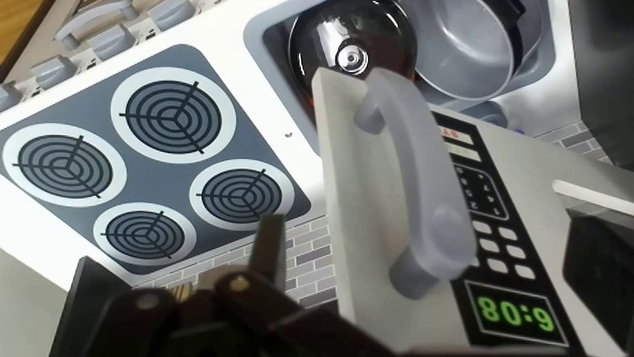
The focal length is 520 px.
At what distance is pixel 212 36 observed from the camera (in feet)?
1.488

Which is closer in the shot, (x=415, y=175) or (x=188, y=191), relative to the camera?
(x=415, y=175)

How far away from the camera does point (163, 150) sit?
538 mm

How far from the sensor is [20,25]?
0.969m

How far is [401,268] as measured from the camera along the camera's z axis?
0.150m

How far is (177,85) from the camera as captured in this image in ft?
1.589

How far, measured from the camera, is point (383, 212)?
6.88 inches

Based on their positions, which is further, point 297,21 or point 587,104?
point 587,104

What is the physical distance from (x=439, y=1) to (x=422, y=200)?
435mm

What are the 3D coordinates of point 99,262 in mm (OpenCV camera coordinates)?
(-271, 104, 655)

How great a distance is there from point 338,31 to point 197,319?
413mm

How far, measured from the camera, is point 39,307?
2.972 ft

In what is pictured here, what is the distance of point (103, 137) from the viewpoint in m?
0.519

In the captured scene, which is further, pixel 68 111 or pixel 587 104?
pixel 587 104

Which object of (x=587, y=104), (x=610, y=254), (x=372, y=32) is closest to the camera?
(x=610, y=254)

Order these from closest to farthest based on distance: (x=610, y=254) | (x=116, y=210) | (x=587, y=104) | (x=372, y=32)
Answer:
(x=610, y=254) → (x=372, y=32) → (x=587, y=104) → (x=116, y=210)

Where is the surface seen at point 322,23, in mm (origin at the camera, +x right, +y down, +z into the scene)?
(5, -146, 486)

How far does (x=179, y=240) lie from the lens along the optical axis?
2.104 ft

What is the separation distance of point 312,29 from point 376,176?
337mm

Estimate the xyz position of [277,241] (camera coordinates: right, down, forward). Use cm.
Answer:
(-1.0, 1.7, 13.8)

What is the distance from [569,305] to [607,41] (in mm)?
330

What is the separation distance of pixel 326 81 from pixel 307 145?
1.079ft

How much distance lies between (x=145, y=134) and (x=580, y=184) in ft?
1.340
